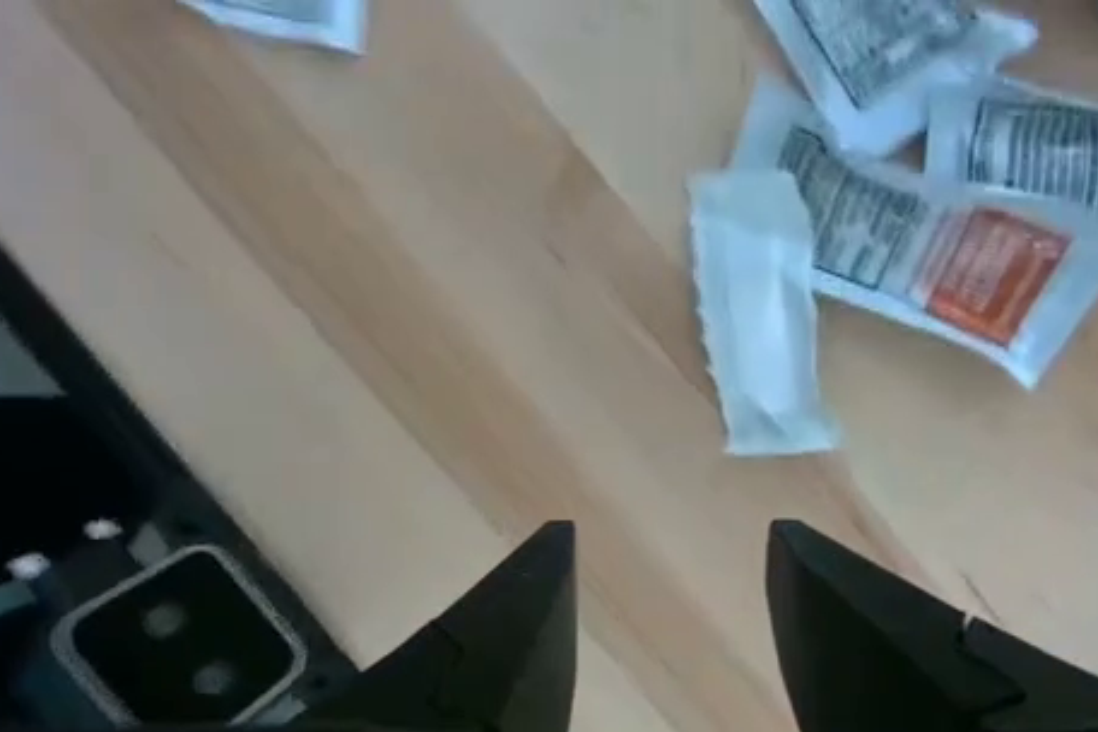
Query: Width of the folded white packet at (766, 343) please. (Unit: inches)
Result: It measures about 0.9 in.
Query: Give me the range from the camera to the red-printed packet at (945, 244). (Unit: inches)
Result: The red-printed packet at (945, 244) sits about 5.3 in away.
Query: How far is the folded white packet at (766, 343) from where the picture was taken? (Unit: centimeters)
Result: Looks like 15.2 cm.
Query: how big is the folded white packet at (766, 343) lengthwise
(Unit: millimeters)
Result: 56 mm or so.
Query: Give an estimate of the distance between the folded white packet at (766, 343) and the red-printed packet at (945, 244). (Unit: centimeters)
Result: 3.6 cm or so.
